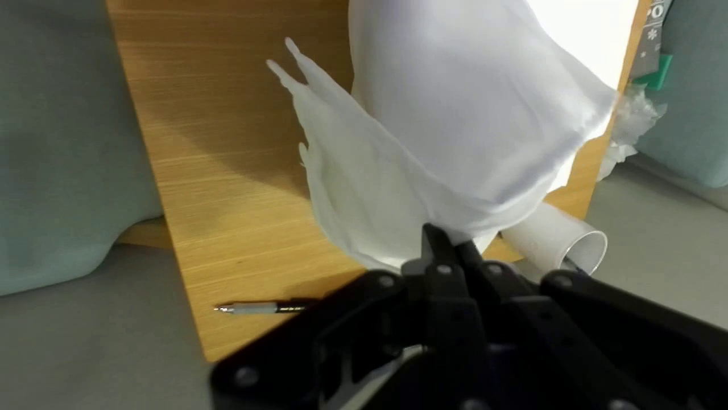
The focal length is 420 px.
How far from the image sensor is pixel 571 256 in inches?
25.24

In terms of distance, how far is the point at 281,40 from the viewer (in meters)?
0.387

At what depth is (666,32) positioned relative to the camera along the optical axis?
1.015 m

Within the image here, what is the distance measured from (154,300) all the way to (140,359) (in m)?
0.112

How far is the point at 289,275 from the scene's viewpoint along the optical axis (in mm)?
526

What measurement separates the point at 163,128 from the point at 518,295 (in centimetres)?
37.0

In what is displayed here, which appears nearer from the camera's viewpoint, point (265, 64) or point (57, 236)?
point (265, 64)

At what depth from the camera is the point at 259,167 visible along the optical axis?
1.452ft

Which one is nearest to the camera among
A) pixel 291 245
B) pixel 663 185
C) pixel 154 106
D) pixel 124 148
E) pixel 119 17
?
pixel 119 17

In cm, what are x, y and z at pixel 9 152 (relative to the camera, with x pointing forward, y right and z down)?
(56.3, -48.1, -7.2)

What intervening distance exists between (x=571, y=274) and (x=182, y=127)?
1.211ft

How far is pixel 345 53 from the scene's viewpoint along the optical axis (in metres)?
0.414

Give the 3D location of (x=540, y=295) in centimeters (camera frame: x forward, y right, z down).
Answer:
(11.1, 4.6, 2.4)

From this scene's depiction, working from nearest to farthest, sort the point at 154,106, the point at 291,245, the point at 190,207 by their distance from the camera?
the point at 154,106, the point at 190,207, the point at 291,245

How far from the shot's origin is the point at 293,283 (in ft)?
1.756

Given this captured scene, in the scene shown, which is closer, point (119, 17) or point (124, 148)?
point (119, 17)

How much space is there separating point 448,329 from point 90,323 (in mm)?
689

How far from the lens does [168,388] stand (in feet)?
1.730

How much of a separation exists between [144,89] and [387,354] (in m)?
0.341

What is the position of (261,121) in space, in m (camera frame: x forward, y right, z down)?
(0.419, -0.105, -0.085)

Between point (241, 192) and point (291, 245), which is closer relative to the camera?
point (241, 192)

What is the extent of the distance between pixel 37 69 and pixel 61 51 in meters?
0.038

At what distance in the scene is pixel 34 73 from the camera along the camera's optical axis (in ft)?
1.744
